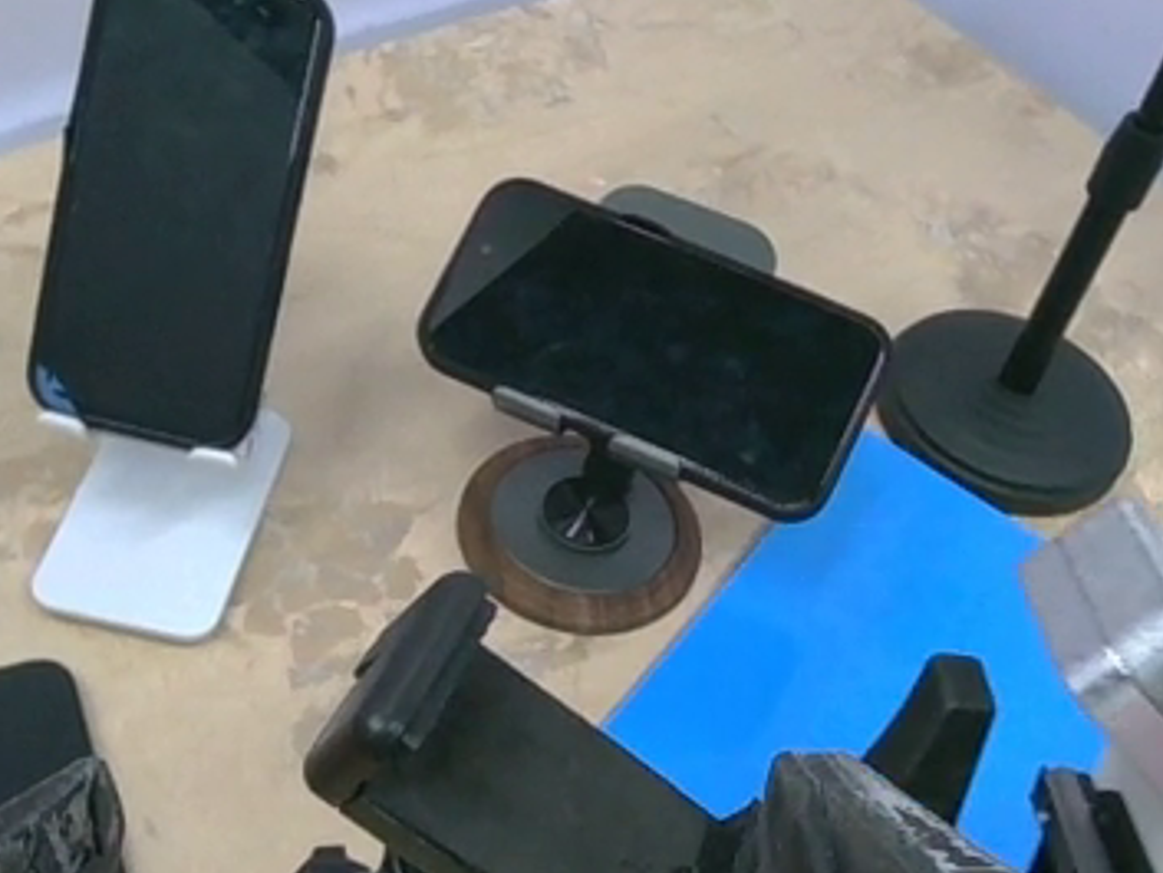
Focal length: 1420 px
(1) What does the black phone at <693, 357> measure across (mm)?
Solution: 71 millimeters.
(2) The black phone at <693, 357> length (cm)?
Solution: 14.9 centimeters.
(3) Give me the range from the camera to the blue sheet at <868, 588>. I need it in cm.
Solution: 53.5 centimeters.
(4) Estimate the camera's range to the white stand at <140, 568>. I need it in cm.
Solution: 49.6 centimeters.
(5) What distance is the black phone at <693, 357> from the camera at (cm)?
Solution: 47.1 centimeters.
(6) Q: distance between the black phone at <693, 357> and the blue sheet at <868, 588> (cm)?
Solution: 12.4 centimeters.
